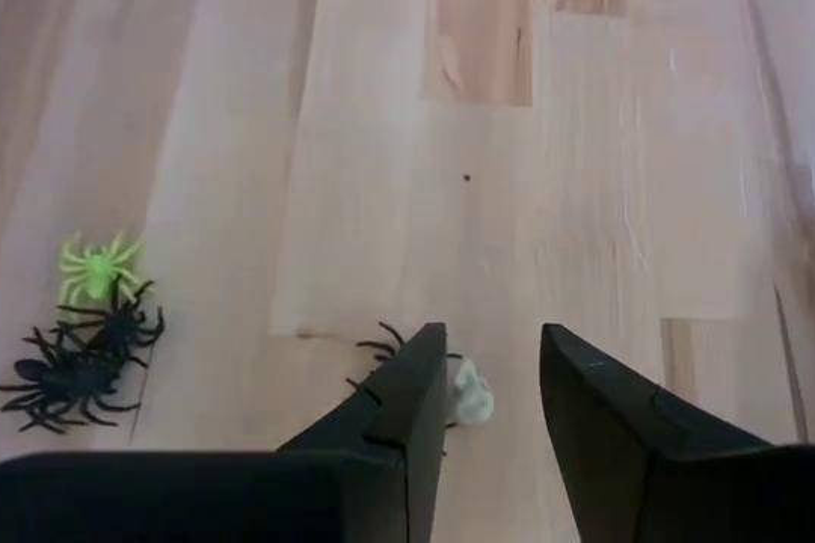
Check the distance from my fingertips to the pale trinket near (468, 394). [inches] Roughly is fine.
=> 2 in
